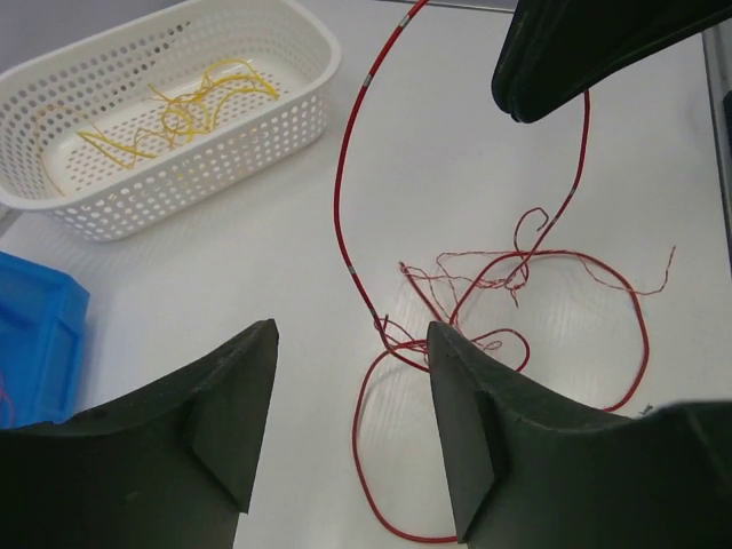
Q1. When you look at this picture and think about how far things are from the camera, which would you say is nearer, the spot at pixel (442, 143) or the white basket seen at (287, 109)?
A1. The white basket seen at (287, 109)

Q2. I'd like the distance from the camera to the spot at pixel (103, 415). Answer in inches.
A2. Roughly 2.9 in

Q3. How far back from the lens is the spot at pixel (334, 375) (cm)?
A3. Roughly 36.5 cm

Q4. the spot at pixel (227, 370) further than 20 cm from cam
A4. No

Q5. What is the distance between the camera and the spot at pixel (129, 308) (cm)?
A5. Roughly 40.9 cm

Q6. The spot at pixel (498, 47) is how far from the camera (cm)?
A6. Roughly 58.5 cm

